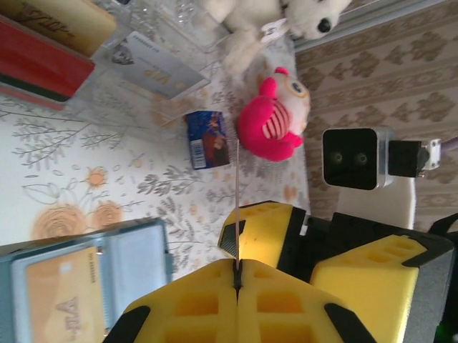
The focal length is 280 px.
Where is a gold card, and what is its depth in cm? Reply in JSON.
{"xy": [66, 301], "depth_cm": 21.2}
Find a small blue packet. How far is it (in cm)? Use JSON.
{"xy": [207, 137], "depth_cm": 35.4}
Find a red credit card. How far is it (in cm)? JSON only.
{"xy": [37, 66], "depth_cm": 19.2}
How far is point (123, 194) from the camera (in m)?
0.277
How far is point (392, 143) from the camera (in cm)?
17.3
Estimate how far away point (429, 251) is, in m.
0.123
